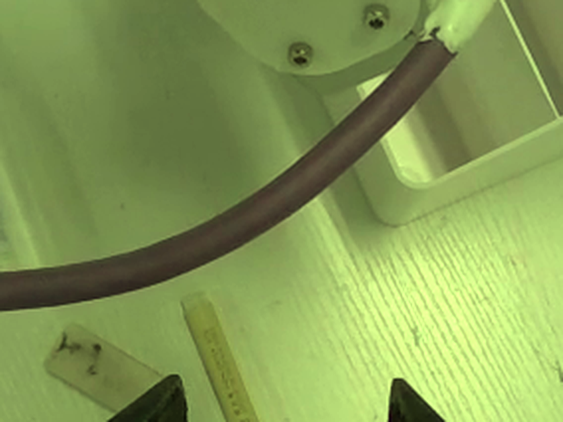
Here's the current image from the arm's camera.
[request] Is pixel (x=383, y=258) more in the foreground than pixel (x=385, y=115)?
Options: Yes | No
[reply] No
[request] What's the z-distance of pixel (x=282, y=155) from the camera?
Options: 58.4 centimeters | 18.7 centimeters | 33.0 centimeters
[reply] 33.0 centimeters
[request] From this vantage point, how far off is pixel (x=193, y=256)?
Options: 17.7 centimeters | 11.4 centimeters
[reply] 17.7 centimeters
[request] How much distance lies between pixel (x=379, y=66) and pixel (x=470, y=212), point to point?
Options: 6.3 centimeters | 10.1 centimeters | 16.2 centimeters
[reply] 16.2 centimeters
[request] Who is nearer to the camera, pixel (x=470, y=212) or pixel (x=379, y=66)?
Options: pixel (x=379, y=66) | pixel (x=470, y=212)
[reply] pixel (x=379, y=66)
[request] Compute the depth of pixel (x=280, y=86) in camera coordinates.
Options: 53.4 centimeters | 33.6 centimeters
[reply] 33.6 centimeters
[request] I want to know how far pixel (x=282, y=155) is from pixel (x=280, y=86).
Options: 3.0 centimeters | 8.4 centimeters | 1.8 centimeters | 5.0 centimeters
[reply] 3.0 centimeters
